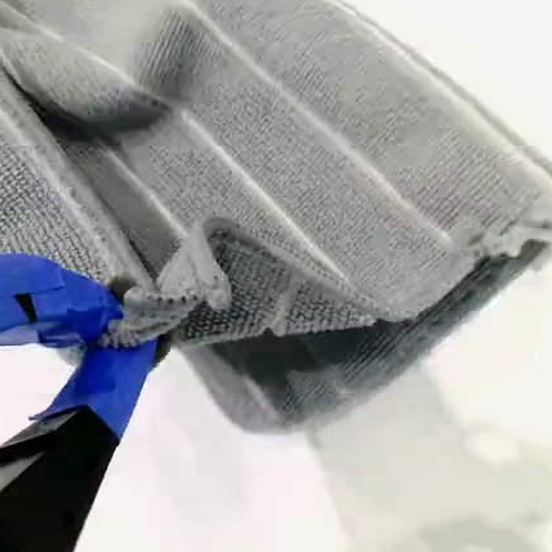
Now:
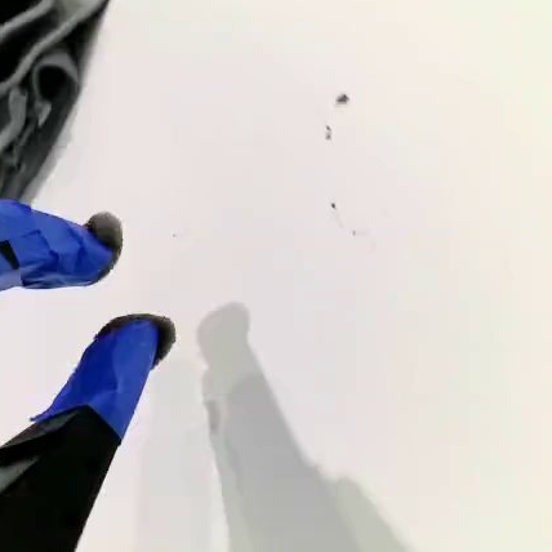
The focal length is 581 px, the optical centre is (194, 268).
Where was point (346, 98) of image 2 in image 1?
out of view
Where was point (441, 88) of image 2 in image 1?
out of view
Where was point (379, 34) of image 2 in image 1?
out of view
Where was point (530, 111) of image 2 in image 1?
out of view
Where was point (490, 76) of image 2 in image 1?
out of view
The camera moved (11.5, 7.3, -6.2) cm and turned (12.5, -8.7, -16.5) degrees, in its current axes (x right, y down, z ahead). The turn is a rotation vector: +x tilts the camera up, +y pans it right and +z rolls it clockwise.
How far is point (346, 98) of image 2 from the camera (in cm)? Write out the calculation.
Match in image 1: out of view, so can't triangulate
Depth: about 14.2 cm
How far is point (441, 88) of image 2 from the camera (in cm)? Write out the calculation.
Match in image 1: out of view, so can't triangulate
Depth: about 12.3 cm
